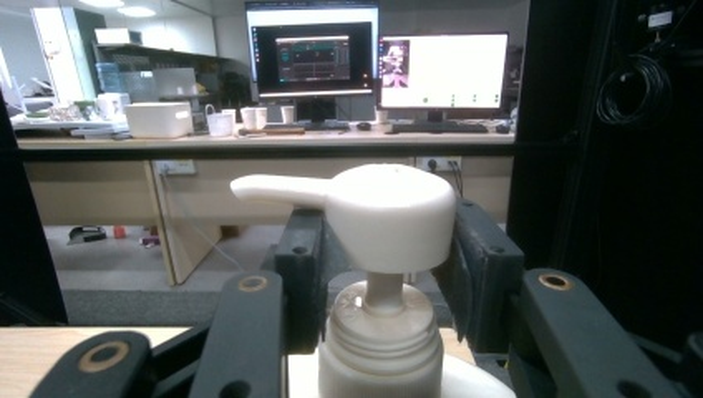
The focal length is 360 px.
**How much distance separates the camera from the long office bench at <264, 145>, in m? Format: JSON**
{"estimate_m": 1.128}

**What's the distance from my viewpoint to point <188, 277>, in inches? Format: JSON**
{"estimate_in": 74.4}

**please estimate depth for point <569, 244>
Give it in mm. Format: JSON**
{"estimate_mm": 1179}

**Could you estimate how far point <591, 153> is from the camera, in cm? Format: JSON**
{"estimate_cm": 106.5}

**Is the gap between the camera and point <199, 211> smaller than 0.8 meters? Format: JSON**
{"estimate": false}

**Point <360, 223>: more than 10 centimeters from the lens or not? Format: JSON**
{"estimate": false}

